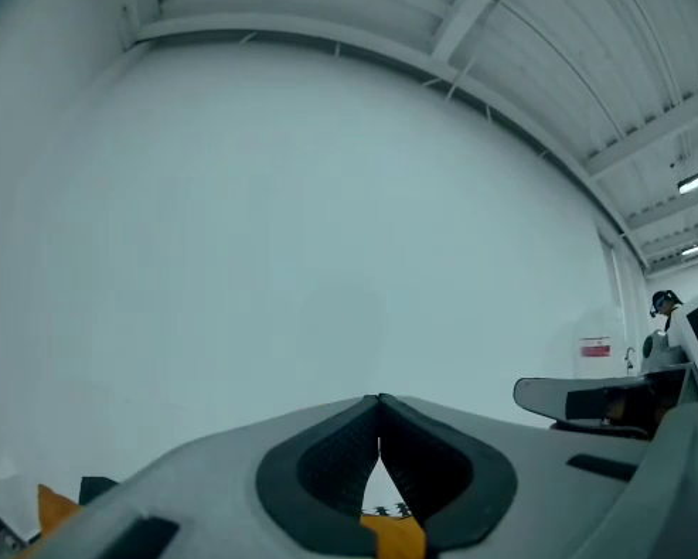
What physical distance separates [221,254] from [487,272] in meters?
0.90

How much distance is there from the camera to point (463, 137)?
0.98m

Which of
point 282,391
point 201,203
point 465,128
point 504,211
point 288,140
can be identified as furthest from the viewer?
point 465,128

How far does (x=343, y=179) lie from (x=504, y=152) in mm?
1192

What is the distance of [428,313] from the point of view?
623 mm

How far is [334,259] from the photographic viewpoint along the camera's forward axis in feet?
1.98

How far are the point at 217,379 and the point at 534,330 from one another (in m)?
1.15

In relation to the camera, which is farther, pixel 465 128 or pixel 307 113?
pixel 465 128

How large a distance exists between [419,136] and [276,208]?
0.76 meters

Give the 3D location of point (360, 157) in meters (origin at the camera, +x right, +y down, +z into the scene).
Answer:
(0.036, -0.453, 0.740)

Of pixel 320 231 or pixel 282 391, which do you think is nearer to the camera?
pixel 282 391

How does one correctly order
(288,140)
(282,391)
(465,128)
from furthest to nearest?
(465,128) > (288,140) > (282,391)

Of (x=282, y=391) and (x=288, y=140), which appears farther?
(x=288, y=140)

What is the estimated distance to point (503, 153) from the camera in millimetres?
1063

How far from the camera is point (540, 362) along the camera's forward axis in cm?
68.4

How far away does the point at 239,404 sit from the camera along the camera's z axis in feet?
1.44

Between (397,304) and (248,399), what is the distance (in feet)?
1.52

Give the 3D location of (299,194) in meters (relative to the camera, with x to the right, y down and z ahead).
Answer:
(-0.154, -0.261, 0.637)

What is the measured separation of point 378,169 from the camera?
74.5 cm

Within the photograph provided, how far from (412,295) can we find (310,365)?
0.35 metres

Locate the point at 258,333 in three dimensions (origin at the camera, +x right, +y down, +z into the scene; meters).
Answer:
(-0.222, 0.129, 0.499)

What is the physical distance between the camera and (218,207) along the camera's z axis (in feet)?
1.85

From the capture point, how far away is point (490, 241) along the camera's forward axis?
31.10 inches
